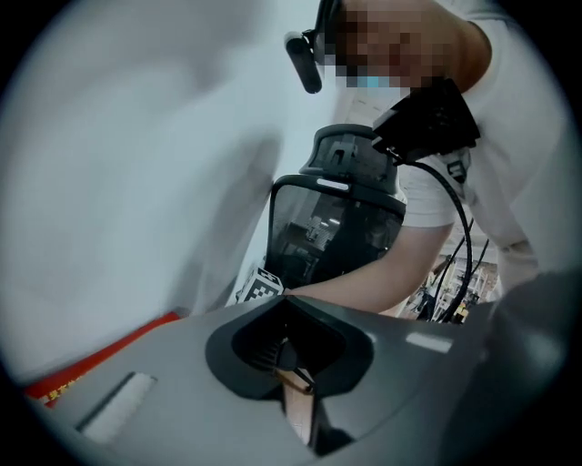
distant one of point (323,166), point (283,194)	Point (283,194).
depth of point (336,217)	339 millimeters.
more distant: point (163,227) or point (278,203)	Point (278,203).
